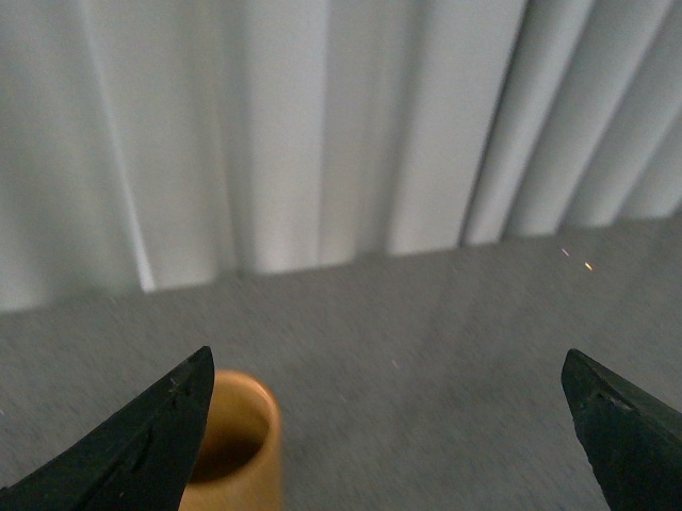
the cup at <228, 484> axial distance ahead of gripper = 5.9 cm
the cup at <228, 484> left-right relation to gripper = Left
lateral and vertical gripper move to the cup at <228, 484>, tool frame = 6.9 cm to the left, 14.7 cm down
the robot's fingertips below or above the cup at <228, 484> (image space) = Above
